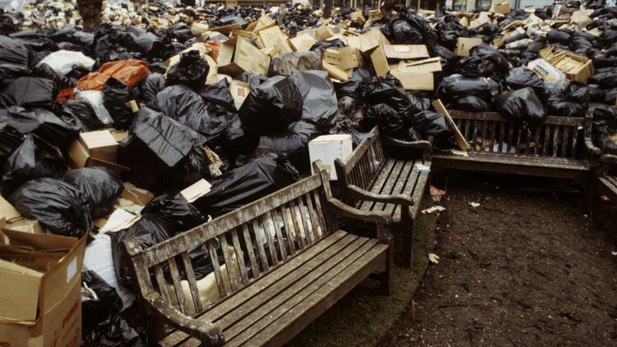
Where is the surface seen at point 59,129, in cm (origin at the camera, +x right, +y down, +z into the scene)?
(-191, -34, 341)

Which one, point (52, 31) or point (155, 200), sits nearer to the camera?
point (155, 200)

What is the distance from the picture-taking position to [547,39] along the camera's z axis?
1038cm

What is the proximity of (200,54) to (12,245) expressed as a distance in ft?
11.5

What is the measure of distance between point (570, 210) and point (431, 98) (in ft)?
6.65

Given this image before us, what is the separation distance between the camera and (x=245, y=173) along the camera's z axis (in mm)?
3297

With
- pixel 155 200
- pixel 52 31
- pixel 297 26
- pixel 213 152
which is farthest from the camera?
pixel 297 26

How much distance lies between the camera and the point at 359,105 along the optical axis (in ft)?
16.8

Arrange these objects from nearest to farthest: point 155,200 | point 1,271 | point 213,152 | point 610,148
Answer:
point 1,271 → point 155,200 → point 213,152 → point 610,148

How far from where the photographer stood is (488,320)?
307cm

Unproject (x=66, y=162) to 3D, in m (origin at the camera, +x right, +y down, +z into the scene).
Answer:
(-1.92, -0.09, 3.54)

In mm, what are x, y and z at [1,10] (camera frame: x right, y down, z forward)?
(-13222, -6998, 18968)

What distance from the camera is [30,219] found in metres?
2.67

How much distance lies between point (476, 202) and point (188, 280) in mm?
3431

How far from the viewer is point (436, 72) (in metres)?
5.92

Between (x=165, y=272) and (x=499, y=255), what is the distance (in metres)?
2.71

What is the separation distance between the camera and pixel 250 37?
659cm

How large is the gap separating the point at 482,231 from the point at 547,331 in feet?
4.46

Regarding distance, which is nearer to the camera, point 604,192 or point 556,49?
point 604,192

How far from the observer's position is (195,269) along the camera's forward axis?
272 cm

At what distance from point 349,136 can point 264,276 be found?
1.56 m

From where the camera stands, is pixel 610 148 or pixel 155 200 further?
pixel 610 148

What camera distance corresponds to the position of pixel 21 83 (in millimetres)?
3825
